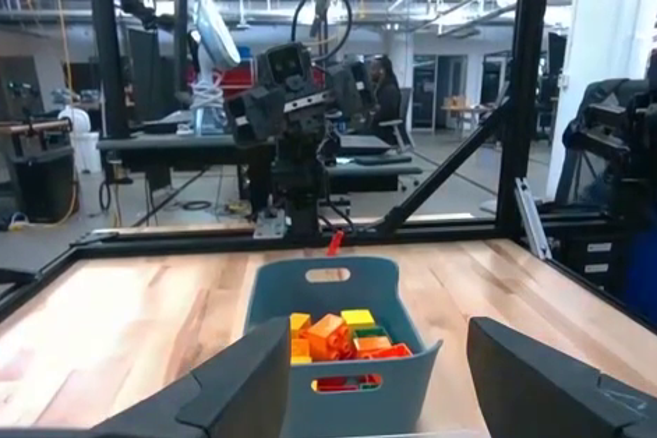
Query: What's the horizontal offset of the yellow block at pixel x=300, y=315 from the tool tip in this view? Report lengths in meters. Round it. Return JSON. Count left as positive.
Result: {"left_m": 0.05}
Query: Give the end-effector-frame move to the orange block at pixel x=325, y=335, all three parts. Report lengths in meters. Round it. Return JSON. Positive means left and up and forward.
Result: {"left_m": 0.02, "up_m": -0.15, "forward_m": 0.27}
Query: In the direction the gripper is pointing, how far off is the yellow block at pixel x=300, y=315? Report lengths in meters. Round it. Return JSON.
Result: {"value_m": 0.31}
